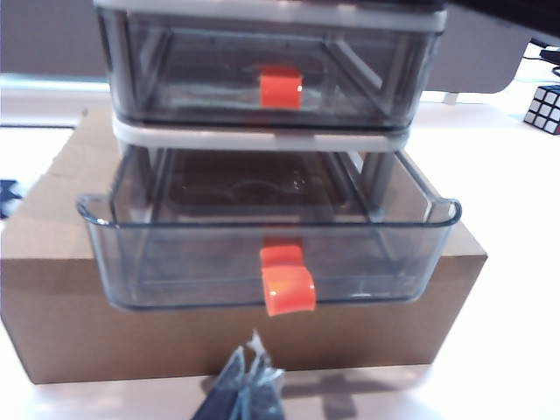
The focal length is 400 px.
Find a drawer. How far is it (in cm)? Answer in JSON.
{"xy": [283, 89], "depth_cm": 15.6}
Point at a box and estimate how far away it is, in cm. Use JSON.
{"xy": [68, 337], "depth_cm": 20.0}
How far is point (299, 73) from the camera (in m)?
0.154
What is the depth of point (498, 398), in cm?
24.2
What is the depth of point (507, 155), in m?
0.560
